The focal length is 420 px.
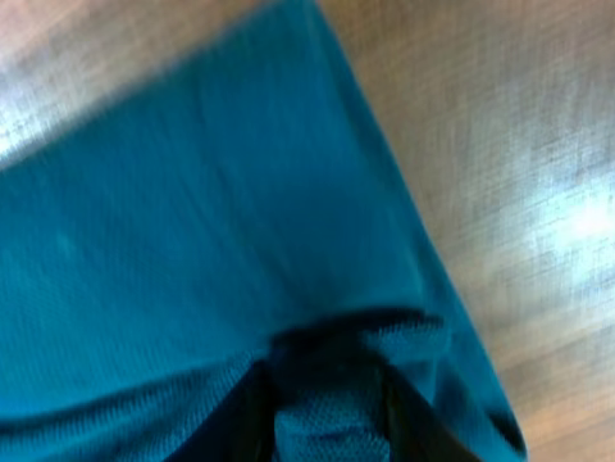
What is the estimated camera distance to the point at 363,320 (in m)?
0.101

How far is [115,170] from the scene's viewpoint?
0.289ft

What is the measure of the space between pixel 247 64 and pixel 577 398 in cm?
12.4

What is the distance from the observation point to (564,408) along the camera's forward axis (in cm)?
11.6

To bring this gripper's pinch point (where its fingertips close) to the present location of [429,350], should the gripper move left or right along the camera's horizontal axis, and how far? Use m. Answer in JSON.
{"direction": "right", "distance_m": 0.026}

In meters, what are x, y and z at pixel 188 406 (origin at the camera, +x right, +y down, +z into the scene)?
(-0.031, 0.047, 0.112)

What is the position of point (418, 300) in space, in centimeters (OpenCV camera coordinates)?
(2.7, 1.7, 9.9)

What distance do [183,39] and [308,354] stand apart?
7.5 cm

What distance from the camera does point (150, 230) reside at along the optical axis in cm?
9.3

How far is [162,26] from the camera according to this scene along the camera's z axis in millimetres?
78

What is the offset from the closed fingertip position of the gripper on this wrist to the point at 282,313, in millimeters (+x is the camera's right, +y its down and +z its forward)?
(-11, -15, 7)

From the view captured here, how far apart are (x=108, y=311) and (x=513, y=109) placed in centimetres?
10.2

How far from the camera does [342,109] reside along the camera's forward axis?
0.082 metres

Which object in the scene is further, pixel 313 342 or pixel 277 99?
pixel 313 342

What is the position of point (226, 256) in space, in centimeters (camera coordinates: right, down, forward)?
(-1.8, 0.6, 9.5)

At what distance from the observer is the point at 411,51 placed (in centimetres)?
8.0

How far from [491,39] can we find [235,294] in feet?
0.254

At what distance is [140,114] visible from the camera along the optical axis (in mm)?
84

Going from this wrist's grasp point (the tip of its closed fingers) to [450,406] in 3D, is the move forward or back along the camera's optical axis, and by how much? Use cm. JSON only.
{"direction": "forward", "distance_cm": 1.8}

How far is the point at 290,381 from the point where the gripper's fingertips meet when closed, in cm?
1.0

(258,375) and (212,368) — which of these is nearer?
(258,375)

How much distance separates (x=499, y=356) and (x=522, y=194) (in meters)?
0.046

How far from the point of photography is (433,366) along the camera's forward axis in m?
0.106

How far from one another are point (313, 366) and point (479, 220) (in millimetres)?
53
